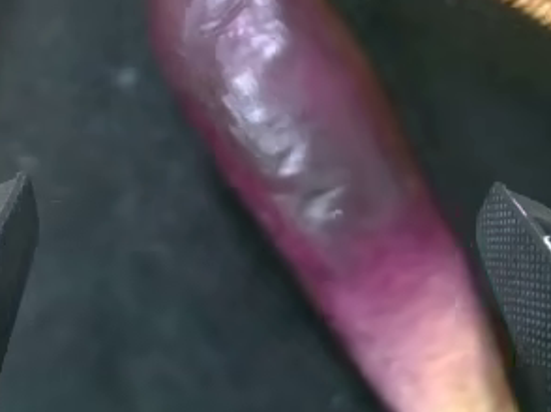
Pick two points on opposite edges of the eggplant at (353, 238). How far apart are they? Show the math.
True size ≈ 3.4 cm
Opposite edges: (295, 273), (430, 194)
Size in pixels = √((430 - 295)² + (273 - 194)²) = 156 px
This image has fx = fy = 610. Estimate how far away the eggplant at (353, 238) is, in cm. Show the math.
Distance = focal length · true size / size in pixels = 610 · 3.4 / 156 = 13.3 cm
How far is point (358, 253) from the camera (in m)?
0.128
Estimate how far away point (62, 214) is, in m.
0.171
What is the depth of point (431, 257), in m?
0.129
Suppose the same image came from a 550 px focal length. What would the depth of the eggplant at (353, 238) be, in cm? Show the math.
Distance = focal length · true size / size in pixels = 550 · 3.4 / 156 = 12.0 cm
